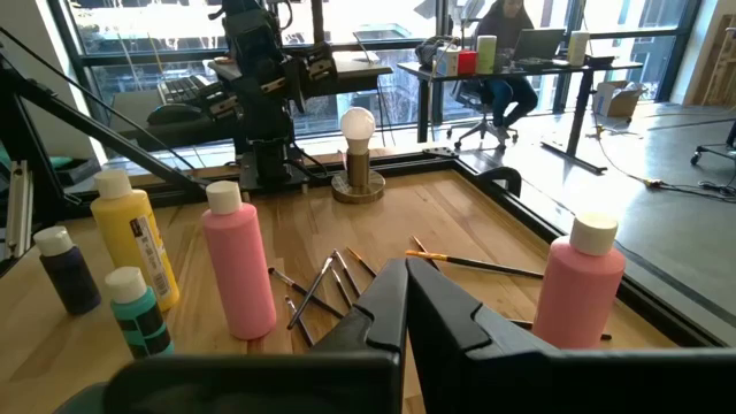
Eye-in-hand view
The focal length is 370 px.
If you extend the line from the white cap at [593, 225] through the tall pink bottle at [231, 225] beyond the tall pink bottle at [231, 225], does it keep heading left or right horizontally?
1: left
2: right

1

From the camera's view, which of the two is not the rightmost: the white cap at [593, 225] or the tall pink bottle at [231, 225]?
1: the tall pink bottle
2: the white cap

1

